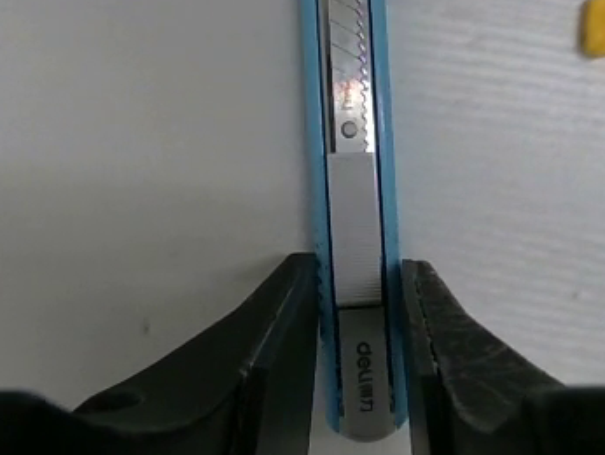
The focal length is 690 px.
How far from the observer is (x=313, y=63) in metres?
0.147

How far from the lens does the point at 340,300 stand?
5.83 inches

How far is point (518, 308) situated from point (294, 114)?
67mm

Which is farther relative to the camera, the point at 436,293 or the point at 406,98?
the point at 406,98

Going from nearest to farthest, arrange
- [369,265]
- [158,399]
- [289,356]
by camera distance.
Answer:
[158,399], [289,356], [369,265]

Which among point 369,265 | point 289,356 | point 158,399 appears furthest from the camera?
point 369,265

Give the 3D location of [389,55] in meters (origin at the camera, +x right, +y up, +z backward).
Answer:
(0.019, 0.038, -0.149)

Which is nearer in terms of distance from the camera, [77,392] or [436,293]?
[436,293]

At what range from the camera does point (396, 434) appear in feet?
0.511

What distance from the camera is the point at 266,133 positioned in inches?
5.98

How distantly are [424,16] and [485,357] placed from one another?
0.286 feet

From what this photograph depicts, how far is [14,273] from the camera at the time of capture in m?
0.158

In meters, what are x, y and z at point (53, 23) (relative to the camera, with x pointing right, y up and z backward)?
(-0.054, 0.044, -0.153)

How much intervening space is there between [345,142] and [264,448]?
0.074 metres

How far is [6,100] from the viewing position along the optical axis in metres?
0.155

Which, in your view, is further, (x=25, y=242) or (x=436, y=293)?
(x=25, y=242)

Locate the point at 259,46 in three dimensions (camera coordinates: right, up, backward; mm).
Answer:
(-9, 40, -151)

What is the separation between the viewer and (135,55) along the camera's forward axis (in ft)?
0.501

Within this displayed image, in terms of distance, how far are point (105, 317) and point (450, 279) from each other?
0.077 m

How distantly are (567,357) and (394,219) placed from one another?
0.168 feet

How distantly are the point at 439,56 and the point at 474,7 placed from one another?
0.53 inches

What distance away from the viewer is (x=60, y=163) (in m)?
0.156

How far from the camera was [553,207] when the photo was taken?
0.489ft
